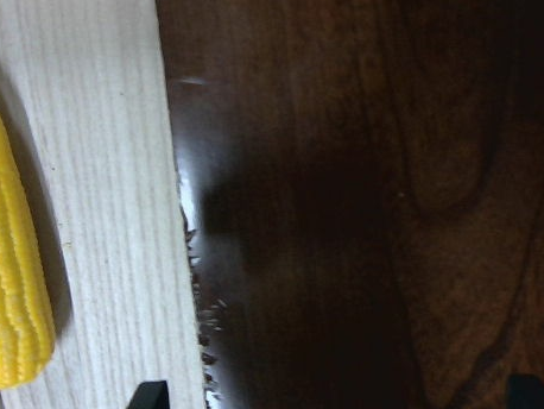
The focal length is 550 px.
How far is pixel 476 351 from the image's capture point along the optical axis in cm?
17.1

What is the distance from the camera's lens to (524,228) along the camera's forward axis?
16.2cm

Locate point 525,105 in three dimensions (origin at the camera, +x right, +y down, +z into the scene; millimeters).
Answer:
(73, -28, 155)

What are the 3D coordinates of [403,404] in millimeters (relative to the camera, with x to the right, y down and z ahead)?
(42, 64, 176)

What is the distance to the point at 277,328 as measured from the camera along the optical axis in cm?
17.3

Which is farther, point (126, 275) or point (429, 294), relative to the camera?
point (126, 275)

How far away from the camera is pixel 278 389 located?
177 millimetres

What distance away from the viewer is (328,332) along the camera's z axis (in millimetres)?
172

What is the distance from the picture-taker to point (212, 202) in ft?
0.542

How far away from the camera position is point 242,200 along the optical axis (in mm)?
165

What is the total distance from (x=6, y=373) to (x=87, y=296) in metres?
0.056

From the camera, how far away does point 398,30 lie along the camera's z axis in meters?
0.152

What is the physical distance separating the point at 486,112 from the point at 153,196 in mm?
191

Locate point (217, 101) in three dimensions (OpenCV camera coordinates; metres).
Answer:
(-0.016, -0.030, 0.159)

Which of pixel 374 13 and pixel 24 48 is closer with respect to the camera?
pixel 374 13

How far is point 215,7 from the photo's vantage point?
15.4cm

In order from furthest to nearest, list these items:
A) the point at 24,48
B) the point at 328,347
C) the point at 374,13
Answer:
the point at 24,48, the point at 328,347, the point at 374,13

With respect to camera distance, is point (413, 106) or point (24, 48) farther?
point (24, 48)

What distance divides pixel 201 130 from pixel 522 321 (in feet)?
0.373

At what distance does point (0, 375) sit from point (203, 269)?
0.159m

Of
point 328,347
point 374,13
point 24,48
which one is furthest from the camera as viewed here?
point 24,48

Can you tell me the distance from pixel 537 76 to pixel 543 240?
0.159 feet

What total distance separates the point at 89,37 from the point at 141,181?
0.256 feet
